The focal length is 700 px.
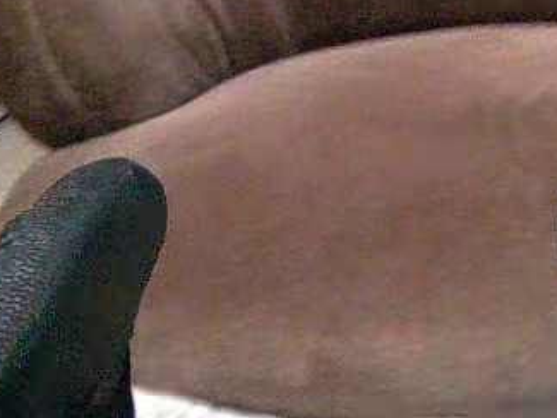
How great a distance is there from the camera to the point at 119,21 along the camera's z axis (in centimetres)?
66.2

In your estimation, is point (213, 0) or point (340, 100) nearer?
point (340, 100)

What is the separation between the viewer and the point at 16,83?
0.63m

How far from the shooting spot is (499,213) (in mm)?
381

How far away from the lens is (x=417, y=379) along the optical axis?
329mm

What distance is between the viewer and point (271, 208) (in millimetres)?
433

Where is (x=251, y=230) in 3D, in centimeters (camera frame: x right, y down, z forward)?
(-1.7, 1.2, 42.2)

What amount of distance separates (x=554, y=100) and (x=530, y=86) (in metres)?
0.03

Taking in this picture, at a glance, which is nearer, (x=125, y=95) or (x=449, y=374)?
(x=449, y=374)

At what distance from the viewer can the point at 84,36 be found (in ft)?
2.10

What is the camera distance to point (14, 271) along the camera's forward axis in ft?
0.23

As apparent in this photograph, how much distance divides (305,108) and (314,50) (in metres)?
0.26

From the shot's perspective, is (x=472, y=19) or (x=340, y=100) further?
(x=472, y=19)

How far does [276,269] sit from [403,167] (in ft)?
0.35

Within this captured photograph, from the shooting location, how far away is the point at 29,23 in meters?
0.62

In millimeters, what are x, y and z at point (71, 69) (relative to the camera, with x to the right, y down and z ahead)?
(-191, -129, 639)

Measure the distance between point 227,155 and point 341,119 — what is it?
90 millimetres

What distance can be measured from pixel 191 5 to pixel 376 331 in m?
0.48

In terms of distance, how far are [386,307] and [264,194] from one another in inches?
4.98

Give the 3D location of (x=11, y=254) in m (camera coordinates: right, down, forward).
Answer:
(-0.027, 0.004, 0.071)

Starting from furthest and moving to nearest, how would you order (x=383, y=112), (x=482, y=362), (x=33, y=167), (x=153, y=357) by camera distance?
(x=33, y=167) → (x=383, y=112) → (x=153, y=357) → (x=482, y=362)

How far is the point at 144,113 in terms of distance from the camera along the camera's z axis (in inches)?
27.08

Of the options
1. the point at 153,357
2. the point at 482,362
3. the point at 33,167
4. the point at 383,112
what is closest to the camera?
the point at 482,362
